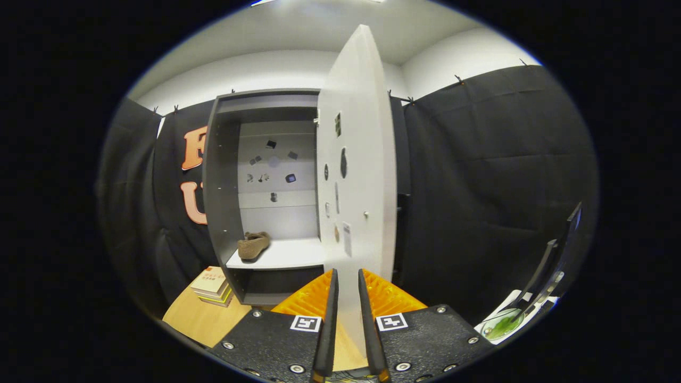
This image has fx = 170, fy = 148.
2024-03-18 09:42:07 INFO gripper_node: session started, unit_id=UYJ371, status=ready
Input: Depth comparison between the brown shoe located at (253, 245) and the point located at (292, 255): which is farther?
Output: The point located at (292, 255).
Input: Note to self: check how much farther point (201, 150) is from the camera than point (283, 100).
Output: 31.5 cm.
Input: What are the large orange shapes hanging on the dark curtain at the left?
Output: Large letters
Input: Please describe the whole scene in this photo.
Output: A wide-angle view shows a grey cabinet with its white door standing open and an item of footwear inside. Dark curtains hang around the space, with large orange letters on the left and a small stack of books on a wooden surface. The two dark fingers of a gripper reach in from the bottom.
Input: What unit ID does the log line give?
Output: The unit ID in the log line is UYJ371.
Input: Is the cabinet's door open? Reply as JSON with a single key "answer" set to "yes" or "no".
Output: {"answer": "yes"}
